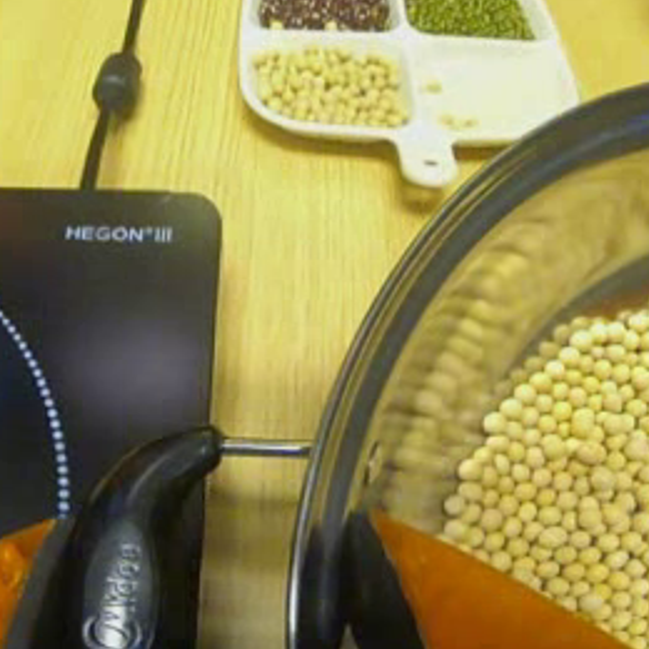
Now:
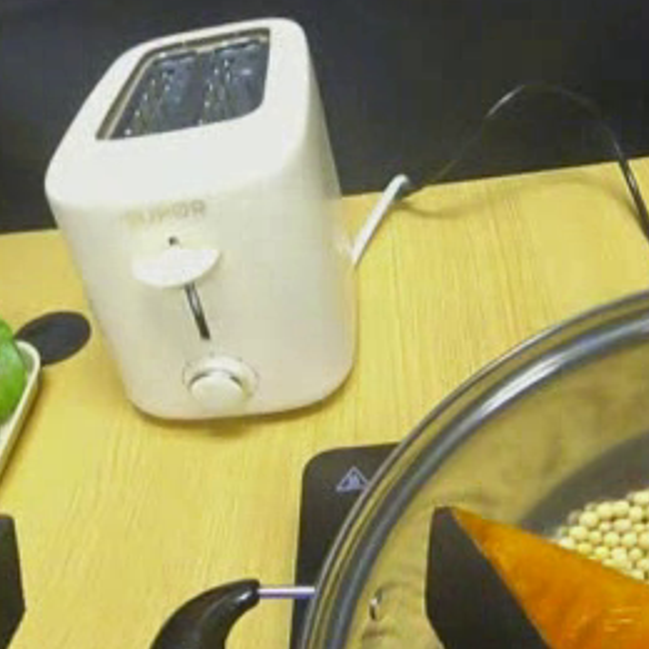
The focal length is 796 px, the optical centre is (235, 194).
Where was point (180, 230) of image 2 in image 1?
out of view
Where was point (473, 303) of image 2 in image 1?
out of view
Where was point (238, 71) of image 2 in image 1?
out of view
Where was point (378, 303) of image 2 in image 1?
out of view
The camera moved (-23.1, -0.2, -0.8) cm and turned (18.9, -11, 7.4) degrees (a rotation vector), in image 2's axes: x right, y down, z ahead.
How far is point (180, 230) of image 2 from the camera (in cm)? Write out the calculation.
In image 1: out of view, so can't triangulate
Depth by eye ≈ 31.3 cm
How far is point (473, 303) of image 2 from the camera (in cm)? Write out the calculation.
In image 1: out of view, so can't triangulate
Depth by eye ≈ 42.1 cm
